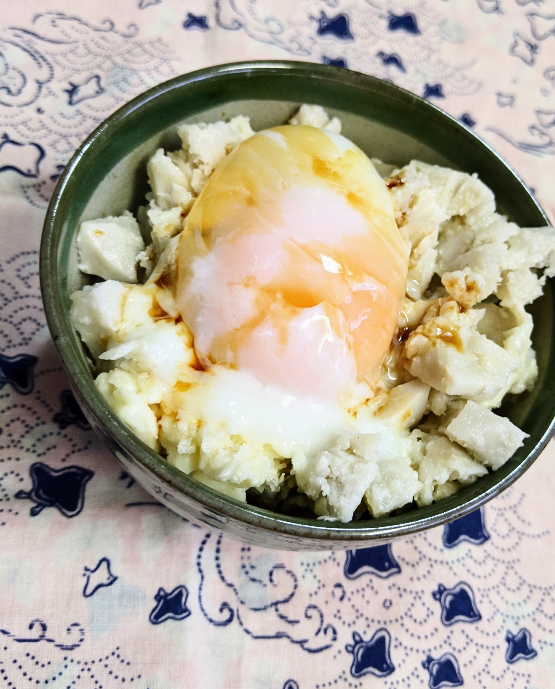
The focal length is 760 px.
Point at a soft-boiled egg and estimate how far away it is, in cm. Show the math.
Position in the image: (293, 264)
Edges: (287, 125), (300, 396)
Size in pixels = sqrt((300 - 287)^2 + (396 - 125)^2) = 271 px
True size ≈ 5.4 cm
Distance = focal length * true size / size in pixels = 760 * 5.4 / 271 = 15.1 cm
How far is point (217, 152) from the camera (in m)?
0.165
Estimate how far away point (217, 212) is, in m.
0.153
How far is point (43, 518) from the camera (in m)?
0.154
